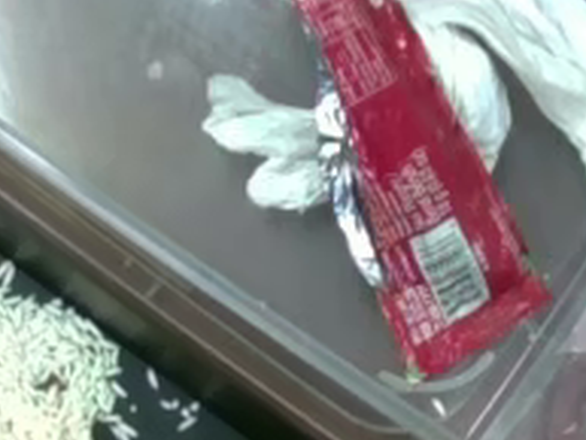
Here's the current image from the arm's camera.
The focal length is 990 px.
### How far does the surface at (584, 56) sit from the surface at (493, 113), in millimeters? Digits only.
37

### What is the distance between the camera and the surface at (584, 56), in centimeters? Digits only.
32.0

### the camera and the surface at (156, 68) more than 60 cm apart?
No

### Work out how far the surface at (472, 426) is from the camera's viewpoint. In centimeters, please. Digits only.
31.0

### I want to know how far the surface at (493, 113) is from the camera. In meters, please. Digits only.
0.317

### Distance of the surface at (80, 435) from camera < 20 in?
Yes

